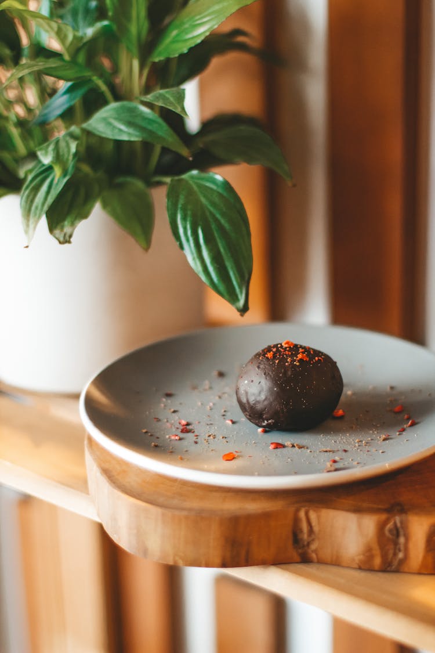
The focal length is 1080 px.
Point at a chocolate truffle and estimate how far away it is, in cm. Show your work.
Pixel: (289, 387)
Endpoints: (235, 391), (342, 382)
Size in the image = √((342 − 235)² + (391 − 382)²) = 107 px
Actual size ≈ 4.8 cm
Depth = focal length × actual size ÷ size in the image = 1080 × 4.8 ÷ 107 = 48.4 cm
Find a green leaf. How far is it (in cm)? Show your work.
Pixel: (213, 233)
Endpoints: (188, 173), (245, 311)
Size in the image = √((245 − 188)² + (311 − 173)²) = 149 px
Actual size ≈ 6.9 cm
Depth = focal length × actual size ÷ size in the image = 1080 × 6.9 ÷ 149 = 50.0 cm
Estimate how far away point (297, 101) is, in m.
0.660
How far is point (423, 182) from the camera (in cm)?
61.9
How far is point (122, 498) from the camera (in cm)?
44.2
